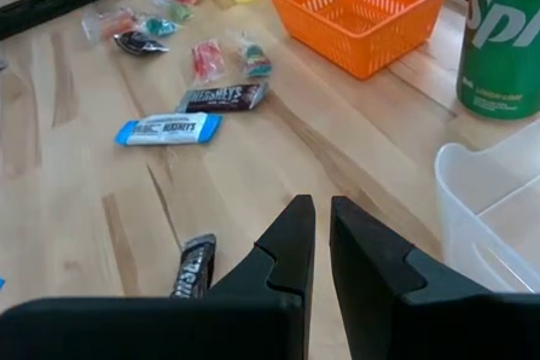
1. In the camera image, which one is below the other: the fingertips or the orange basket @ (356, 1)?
The fingertips appear below the orange basket @ (356, 1) in the camera image.
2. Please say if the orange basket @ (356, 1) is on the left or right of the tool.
Pretty sure it's right.
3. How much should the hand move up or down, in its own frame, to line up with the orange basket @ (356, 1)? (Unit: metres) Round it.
You'd move 0.06 m up.
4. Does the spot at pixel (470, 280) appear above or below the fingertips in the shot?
The spot at pixel (470, 280) appears below the fingertips in the shot.
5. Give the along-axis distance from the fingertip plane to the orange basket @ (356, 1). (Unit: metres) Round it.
The orange basket @ (356, 1) is 0.38 m ahead.
